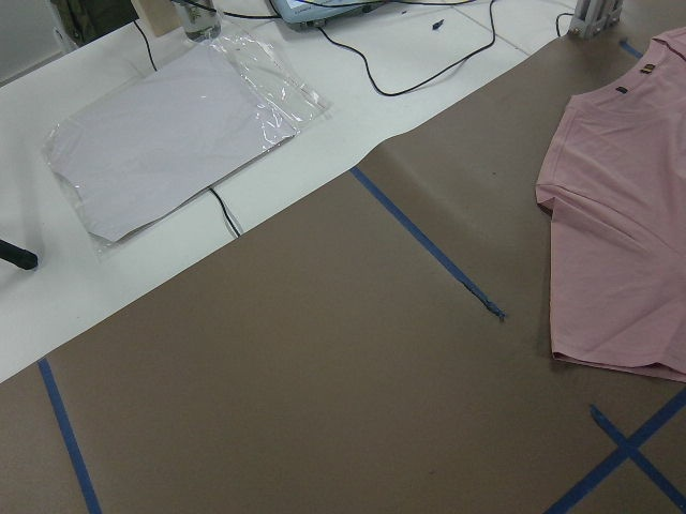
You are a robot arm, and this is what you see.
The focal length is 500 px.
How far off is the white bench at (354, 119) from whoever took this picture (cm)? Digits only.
79.3
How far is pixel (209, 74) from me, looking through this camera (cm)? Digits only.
87.7
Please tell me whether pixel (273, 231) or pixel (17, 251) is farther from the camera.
pixel (17, 251)
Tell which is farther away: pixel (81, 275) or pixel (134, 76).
pixel (134, 76)
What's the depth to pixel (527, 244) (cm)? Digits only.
52.3
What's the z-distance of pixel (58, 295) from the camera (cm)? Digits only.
68.4
